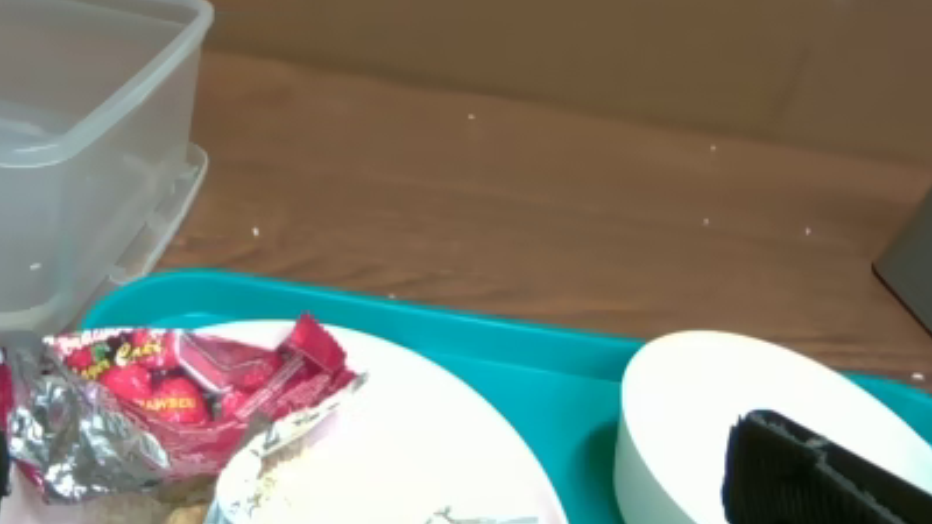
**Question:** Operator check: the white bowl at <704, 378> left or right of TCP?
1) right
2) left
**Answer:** 1)

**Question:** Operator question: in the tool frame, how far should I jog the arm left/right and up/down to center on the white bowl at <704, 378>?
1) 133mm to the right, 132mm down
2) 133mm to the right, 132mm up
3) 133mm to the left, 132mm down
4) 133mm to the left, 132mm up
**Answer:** 1)

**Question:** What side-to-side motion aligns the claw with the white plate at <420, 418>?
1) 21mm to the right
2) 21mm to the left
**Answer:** 1)

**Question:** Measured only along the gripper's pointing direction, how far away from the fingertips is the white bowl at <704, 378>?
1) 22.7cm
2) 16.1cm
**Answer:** 2)

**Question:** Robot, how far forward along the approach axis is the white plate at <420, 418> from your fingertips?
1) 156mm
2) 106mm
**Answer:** 1)

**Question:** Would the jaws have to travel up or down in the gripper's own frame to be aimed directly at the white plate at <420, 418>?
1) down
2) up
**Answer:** 1)

